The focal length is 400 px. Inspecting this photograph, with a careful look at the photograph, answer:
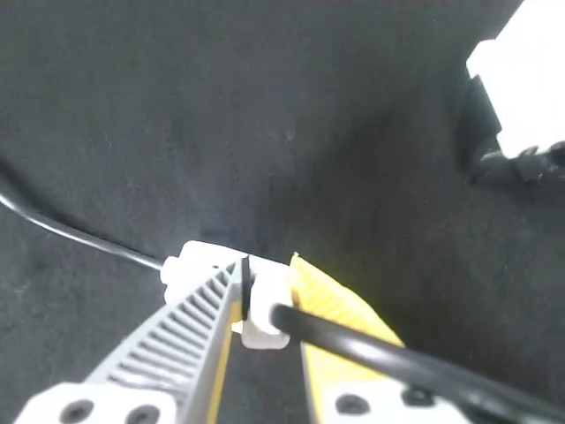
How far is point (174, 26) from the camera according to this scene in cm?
21.1

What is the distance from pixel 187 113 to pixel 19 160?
0.08 metres

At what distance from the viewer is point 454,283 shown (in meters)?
0.18

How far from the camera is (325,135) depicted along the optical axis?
198 millimetres

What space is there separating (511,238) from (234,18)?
17.6 cm

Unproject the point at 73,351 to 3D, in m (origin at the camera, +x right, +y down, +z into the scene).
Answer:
(-0.084, 0.061, 0.171)

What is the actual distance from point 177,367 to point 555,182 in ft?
0.65

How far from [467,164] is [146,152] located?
156 millimetres

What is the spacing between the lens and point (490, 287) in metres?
0.18

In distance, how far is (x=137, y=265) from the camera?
18.0cm

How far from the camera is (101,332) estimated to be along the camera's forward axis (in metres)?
0.17

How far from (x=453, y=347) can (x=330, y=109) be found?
0.12 m

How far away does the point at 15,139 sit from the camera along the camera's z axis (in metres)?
0.19

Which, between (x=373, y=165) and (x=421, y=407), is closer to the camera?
(x=421, y=407)

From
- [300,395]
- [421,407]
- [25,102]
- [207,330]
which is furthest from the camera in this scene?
[25,102]

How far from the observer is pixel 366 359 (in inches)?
3.14

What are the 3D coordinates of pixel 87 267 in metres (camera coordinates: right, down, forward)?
(-0.082, 0.027, 0.180)

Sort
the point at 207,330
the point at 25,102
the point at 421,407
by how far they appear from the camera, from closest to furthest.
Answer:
the point at 421,407, the point at 207,330, the point at 25,102

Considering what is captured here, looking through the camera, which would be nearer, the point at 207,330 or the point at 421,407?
the point at 421,407

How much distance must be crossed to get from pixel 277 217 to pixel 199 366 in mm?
110

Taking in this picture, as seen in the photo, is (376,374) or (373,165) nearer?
(376,374)

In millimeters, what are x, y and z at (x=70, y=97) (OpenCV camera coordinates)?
(-100, -54, 200)

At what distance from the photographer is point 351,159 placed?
0.20 m
